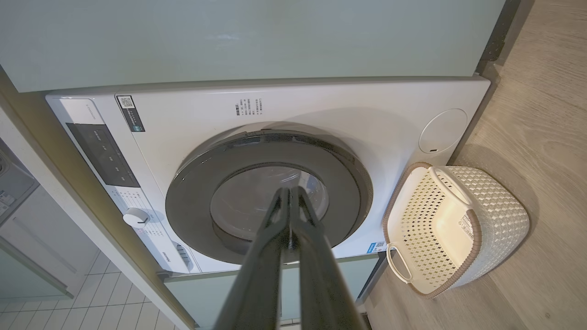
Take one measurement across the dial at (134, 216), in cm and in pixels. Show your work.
True span ≈ 4.8 cm
Opposite edges: (126, 212), (146, 223)
Span in the image = √((146 - 126)² + (223 - 212)²) = 23 px
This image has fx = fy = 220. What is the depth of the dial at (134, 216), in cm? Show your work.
Distance = focal length × true span / span in the image = 220 × 4.8 / 23 = 45.9 cm
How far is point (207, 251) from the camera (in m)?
0.564
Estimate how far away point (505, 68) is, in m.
0.412
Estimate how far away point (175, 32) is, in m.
0.286
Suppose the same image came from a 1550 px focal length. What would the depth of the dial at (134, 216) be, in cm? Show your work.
Distance = focal length × true span / span in the image = 1550 × 4.8 / 23 = 323.5 cm
